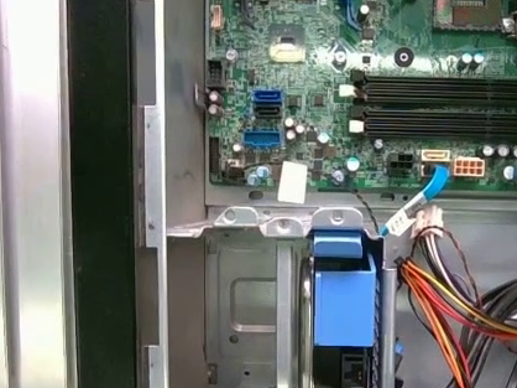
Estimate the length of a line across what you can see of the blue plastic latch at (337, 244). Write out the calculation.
Actual size ≈ 1.6 cm
Opposite edges: (313, 244), (361, 244)
Apparent size = 361 − 313 = 48 px
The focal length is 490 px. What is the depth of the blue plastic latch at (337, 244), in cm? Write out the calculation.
Depth = focal length × actual size / apparent size = 490 × 1.6 / 48 = 16.3 cm
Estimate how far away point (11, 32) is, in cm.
31.2
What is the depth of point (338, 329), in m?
0.171
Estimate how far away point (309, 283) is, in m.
0.177
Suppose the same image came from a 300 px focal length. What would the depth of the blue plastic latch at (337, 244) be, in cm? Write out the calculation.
Depth = focal length × actual size / apparent size = 300 × 1.6 / 48 = 10.0 cm
